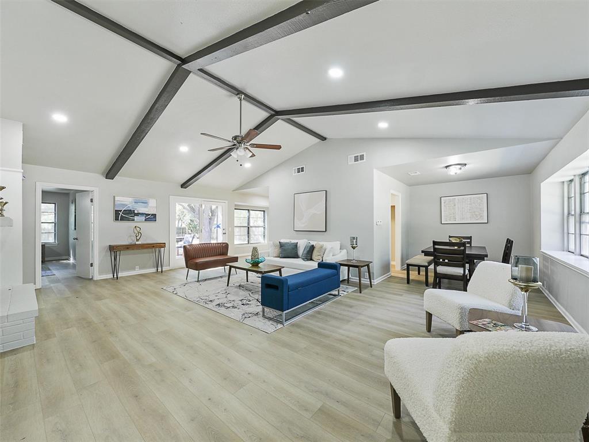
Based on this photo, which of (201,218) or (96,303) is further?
(201,218)

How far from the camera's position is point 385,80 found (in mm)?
3119

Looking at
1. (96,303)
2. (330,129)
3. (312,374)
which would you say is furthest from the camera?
(330,129)

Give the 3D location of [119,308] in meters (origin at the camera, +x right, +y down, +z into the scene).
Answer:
(-2.64, 1.32, 3.86)

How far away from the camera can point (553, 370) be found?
3.02 ft

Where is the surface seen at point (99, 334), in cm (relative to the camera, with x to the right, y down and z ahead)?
(-228, 132, 300)

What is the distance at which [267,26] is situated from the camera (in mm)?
2463

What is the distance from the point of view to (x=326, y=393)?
1.95 metres

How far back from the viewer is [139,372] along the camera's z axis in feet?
7.31

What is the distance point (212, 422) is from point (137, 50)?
3.89 metres

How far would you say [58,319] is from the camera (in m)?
3.45

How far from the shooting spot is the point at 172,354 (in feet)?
8.32

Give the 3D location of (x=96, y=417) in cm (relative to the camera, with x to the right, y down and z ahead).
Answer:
(-134, 132, 173)

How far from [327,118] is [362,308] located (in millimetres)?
3397

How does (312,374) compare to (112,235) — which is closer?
(312,374)

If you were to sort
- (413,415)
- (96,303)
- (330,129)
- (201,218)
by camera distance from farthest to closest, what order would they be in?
1. (201,218)
2. (330,129)
3. (96,303)
4. (413,415)

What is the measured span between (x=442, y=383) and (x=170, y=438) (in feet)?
5.19

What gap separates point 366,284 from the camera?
523cm

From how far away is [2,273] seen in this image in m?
3.63

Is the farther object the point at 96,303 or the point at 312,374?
the point at 96,303

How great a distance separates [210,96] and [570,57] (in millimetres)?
4232

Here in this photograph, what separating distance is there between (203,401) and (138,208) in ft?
19.9

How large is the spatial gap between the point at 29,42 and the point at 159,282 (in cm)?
431
